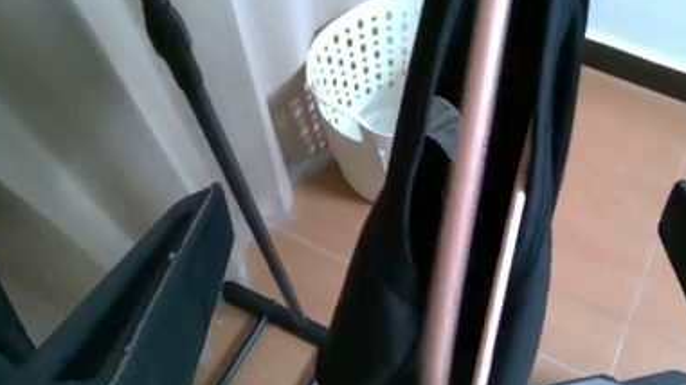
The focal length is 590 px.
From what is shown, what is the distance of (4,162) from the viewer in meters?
0.672

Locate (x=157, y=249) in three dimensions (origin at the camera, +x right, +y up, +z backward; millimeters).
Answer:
(-43, -13, -142)

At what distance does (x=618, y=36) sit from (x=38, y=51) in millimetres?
1315

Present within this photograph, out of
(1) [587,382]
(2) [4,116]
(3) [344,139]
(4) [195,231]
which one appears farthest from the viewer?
(3) [344,139]

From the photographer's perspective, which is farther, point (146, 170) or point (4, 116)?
point (146, 170)

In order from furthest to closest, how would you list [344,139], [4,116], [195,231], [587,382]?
[344,139] → [587,382] → [4,116] → [195,231]

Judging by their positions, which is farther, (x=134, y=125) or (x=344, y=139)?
(x=344, y=139)

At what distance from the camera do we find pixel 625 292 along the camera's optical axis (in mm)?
1203

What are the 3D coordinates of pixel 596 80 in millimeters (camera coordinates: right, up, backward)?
(699, 311, -1557)

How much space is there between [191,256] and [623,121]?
154.9cm

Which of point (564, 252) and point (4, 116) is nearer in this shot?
point (4, 116)

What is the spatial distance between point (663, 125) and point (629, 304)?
1.768 ft

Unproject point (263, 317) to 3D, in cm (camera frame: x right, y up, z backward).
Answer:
(-16.6, -26.8, -126.0)

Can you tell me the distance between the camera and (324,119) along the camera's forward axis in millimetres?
1160

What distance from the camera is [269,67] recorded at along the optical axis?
3.642 feet

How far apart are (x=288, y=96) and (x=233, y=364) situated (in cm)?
56.4

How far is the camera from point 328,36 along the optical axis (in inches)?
49.83

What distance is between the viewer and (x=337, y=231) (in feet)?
4.489

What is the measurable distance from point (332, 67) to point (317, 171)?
0.270 m

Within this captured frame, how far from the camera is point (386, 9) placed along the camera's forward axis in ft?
4.345

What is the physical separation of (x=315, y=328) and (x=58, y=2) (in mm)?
779

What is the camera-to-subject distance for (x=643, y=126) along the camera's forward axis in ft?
4.759

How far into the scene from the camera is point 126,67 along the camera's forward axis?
0.778m
